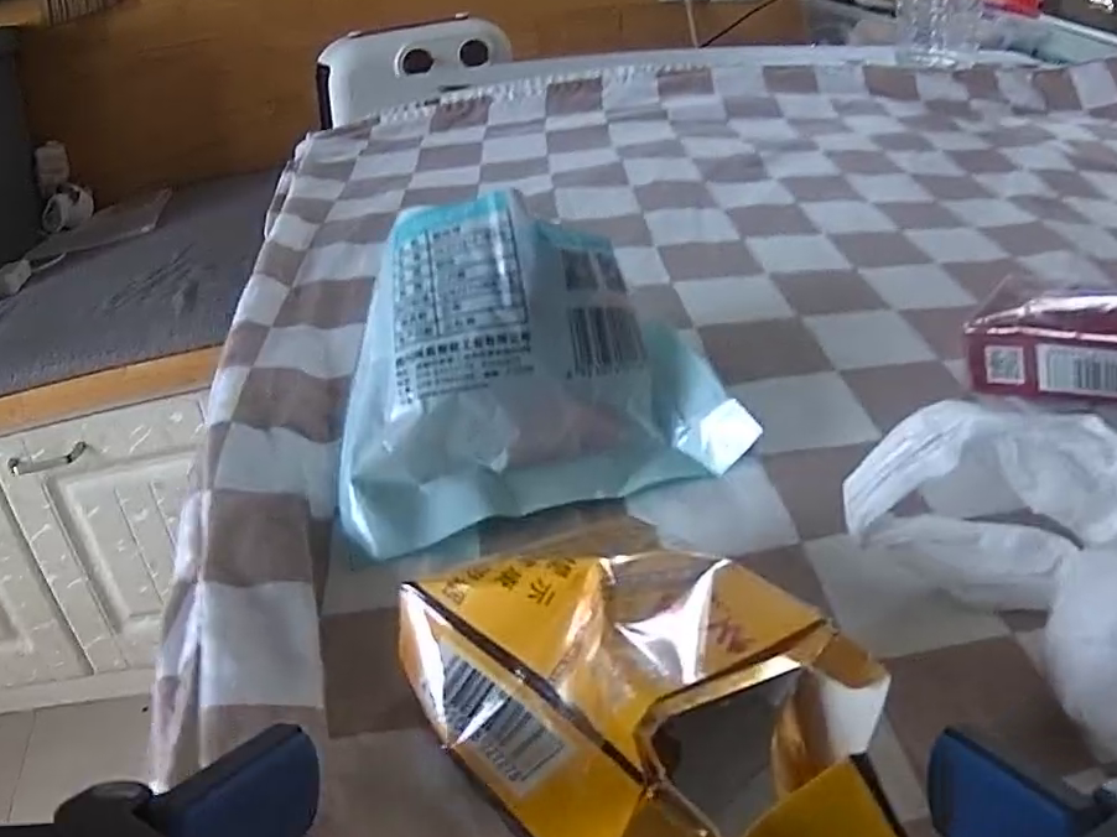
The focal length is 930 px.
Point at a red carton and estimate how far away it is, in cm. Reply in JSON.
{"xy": [1096, 347], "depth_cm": 25.2}
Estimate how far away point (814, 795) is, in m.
0.131
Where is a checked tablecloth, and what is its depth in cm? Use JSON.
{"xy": [873, 211], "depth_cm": 42.3}
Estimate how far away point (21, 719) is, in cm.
115.3
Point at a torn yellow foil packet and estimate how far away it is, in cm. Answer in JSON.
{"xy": [625, 706], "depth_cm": 14.7}
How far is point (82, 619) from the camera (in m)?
1.085
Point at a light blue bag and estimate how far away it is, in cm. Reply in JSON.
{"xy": [502, 372], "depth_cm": 23.2}
